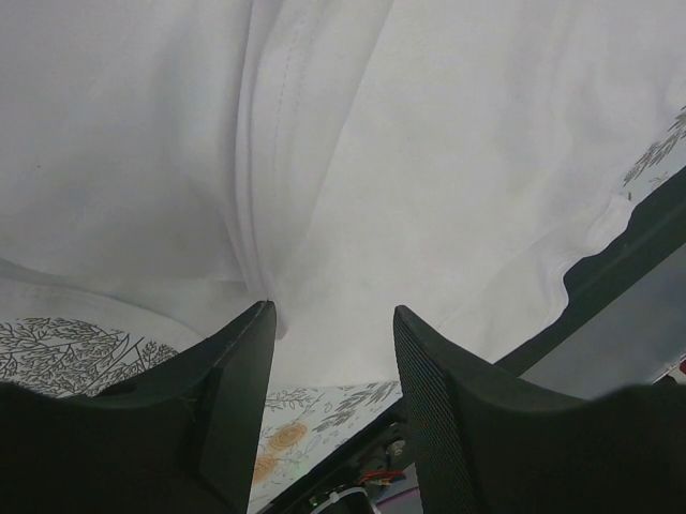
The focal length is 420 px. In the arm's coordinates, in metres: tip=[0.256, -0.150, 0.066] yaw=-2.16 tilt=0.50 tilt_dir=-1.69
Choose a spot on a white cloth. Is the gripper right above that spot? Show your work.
White cloth: at (354, 160)
Spot straight below the gripper: (283, 241)
Error right in the picture ≈ 0.036 m
Error up in the picture ≈ 0.030 m
Picture right, in the arm's axes = (cos(yaw), sin(yaw)) = (cos(-2.16), sin(-2.16)) = (-0.556, -0.831)
Picture up, in the arm's axes = (-sin(yaw), cos(yaw)) = (0.831, -0.556)
Move = error right * picture right + error up * picture up = 0.036 * (-0.556, -0.831) + 0.030 * (0.831, -0.556) = (0.005, -0.047) m
Goal = tip + move = (0.256, -0.150) + (0.005, -0.047) = (0.261, -0.197) m
Length of the move = sqrt(0.005^2 + (-0.047)^2) = 0.047 m
Lined up (within 0.02 m)? 0.047 >= 0.02, so no
